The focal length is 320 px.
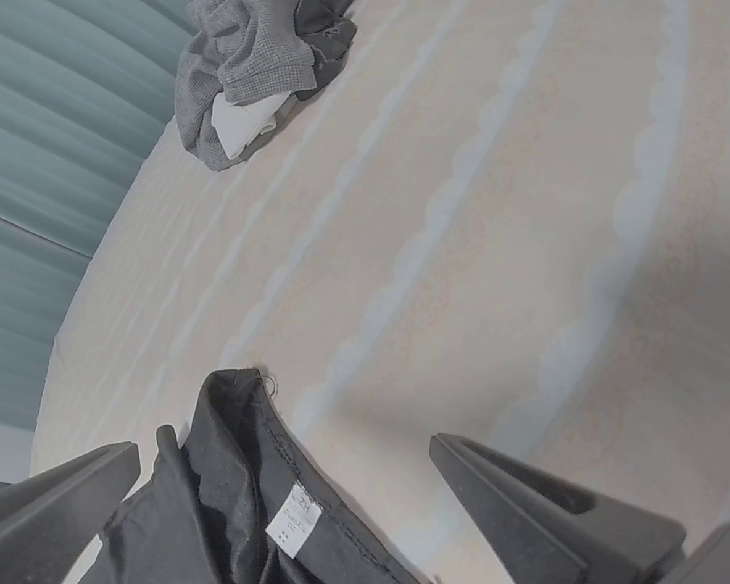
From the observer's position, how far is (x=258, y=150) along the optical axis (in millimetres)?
293

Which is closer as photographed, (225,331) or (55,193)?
(225,331)

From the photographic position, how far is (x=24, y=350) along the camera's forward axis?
46.20 inches

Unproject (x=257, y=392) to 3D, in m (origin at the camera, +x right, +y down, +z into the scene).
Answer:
(-0.058, 0.057, 0.167)

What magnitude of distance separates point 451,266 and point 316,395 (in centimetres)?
8.5

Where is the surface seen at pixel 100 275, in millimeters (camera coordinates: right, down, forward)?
(-704, -44, 670)

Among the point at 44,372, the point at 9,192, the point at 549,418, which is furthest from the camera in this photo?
the point at 44,372

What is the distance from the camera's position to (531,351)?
0.11m

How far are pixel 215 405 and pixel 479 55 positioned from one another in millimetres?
252

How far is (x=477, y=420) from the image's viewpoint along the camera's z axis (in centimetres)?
11.0

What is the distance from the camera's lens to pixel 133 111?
1039 millimetres

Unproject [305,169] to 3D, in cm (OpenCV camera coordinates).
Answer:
(-4.1, -9.2, 22.8)

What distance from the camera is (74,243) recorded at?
3.745 feet

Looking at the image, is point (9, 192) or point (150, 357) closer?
point (150, 357)

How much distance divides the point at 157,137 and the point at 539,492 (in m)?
1.64

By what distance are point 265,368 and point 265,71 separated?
0.775 feet

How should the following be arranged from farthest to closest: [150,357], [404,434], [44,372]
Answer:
1. [44,372]
2. [150,357]
3. [404,434]

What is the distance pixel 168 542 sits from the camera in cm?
14.6

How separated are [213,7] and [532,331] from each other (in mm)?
374

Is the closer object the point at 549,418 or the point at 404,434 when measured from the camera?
the point at 549,418

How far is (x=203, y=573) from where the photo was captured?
0.394 ft

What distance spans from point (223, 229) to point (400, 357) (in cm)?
21.6

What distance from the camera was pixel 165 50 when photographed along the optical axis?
988 mm
